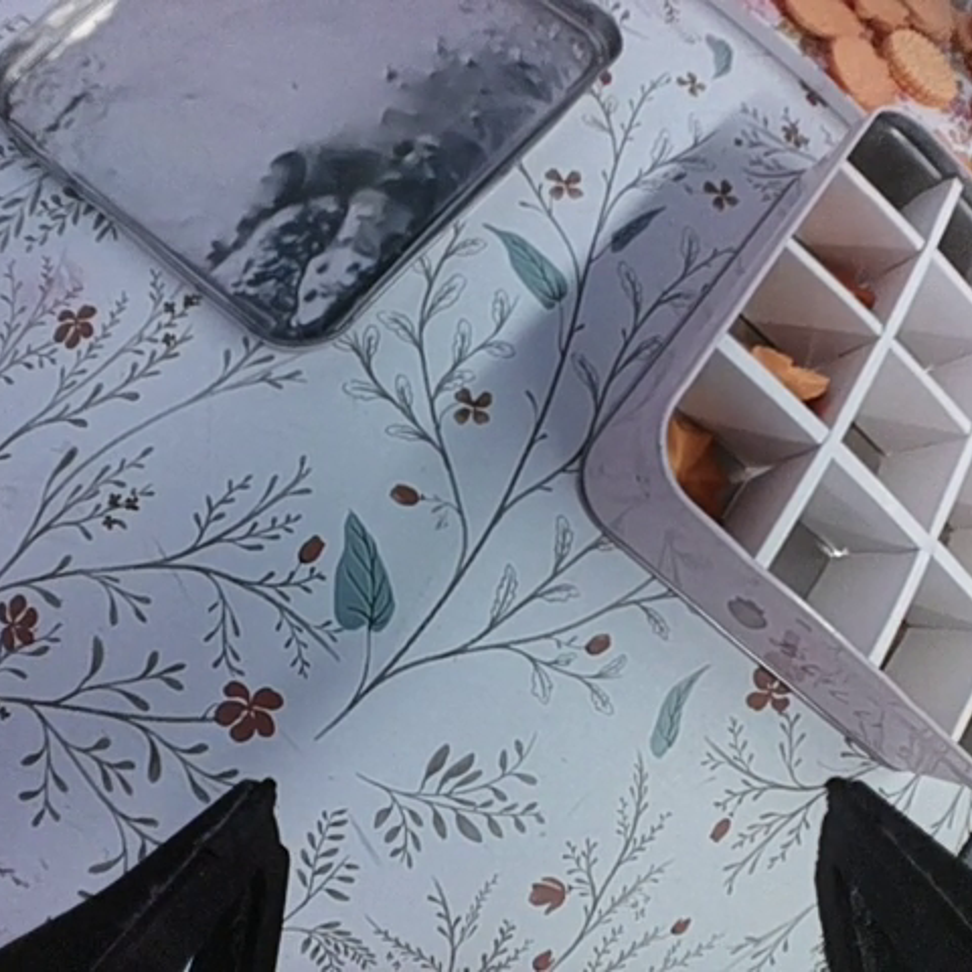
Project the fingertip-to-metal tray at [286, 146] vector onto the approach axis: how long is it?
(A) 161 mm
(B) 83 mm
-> A
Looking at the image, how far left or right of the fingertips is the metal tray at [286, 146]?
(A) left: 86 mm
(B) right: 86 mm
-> A
